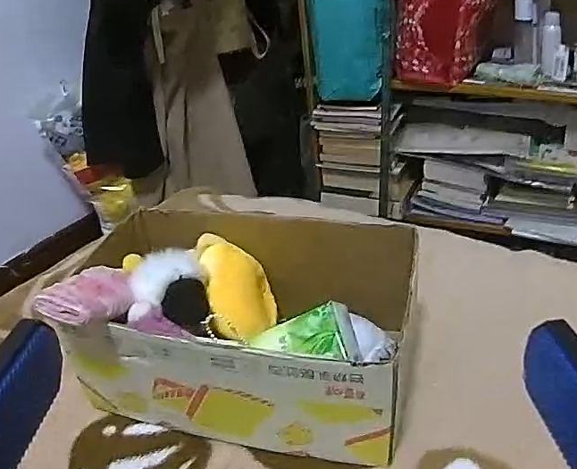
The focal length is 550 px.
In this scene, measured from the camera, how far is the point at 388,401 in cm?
31.7

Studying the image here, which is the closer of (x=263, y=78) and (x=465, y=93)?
(x=465, y=93)

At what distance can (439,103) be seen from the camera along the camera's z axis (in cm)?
117.2

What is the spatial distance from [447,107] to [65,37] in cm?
97.8

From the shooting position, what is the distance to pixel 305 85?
1.256 metres

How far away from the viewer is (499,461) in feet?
1.135

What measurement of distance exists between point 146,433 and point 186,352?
115 mm

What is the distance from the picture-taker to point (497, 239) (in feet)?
4.029

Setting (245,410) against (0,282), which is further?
(0,282)

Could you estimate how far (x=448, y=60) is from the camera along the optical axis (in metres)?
1.070

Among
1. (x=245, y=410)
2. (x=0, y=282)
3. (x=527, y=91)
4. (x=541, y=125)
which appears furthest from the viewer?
(x=0, y=282)

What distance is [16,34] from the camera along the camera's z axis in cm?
118.2

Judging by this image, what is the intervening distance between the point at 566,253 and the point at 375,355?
950 mm

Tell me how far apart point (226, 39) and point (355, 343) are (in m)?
1.006

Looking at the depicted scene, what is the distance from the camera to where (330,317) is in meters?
0.367

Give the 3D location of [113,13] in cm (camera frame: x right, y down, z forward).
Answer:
(-38.8, -47.6, 110.1)

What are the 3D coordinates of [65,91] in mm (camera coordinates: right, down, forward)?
(-578, -356, 1310)

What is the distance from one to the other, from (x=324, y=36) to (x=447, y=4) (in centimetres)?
26.9

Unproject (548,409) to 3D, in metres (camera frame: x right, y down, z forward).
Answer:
(0.051, 0.036, 0.097)

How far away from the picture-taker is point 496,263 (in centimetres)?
55.8

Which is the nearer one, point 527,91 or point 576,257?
point 527,91

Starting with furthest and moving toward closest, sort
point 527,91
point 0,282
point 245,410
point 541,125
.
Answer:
point 0,282 > point 541,125 > point 527,91 > point 245,410

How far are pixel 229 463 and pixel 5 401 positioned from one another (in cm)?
32.3
